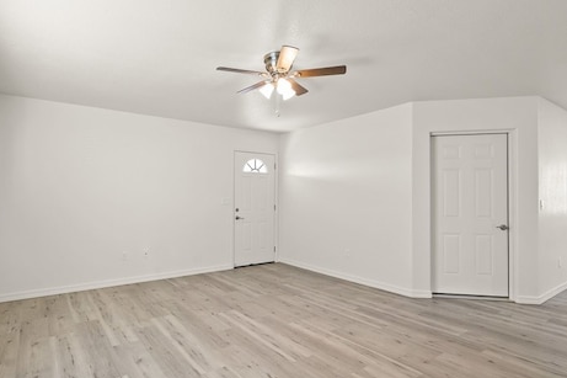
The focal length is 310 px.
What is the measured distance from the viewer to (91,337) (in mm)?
2580

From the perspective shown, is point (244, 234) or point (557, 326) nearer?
point (557, 326)

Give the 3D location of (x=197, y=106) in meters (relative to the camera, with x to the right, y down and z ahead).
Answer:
(-1.25, -1.16, 4.27)

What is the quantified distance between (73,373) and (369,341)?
8.16 feet

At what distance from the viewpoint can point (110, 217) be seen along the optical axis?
4192 mm

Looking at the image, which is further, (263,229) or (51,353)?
(263,229)

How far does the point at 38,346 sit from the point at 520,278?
214 inches

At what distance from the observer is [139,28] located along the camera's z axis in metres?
2.28

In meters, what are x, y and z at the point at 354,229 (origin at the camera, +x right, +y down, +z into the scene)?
(1.08, 0.66, 5.04)

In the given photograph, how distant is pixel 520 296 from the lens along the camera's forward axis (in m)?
4.25

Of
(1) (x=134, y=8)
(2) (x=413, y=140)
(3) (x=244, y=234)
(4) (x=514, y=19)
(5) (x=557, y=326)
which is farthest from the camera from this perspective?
(3) (x=244, y=234)

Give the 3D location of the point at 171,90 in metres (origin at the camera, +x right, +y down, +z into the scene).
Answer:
(-1.37, -1.18, 3.59)

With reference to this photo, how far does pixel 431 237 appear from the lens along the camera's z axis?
4450 mm

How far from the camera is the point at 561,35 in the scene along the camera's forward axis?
2.78 m

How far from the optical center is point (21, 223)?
3488 millimetres

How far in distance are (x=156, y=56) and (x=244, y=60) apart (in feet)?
2.63

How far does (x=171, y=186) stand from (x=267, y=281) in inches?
86.0

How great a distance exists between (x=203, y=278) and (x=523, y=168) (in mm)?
4597

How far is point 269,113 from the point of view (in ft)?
15.7

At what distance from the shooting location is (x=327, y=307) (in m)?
3.76

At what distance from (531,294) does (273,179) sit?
165 inches

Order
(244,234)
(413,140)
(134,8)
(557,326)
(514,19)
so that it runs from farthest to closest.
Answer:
(244,234) → (413,140) → (557,326) → (514,19) → (134,8)
